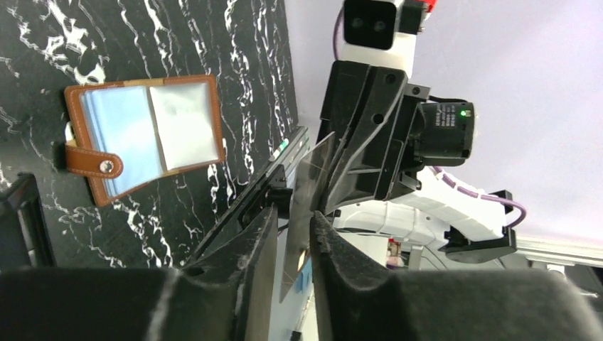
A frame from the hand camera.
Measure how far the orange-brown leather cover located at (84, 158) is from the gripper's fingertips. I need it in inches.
7.5 inches
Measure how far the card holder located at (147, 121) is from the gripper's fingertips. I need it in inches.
9.1 inches
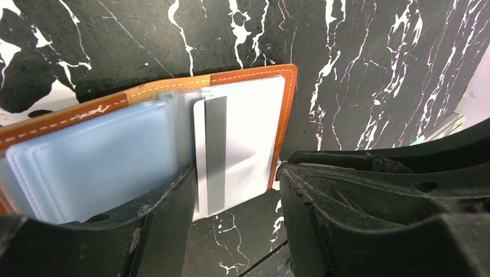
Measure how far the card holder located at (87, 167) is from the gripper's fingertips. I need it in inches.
3.0 inches
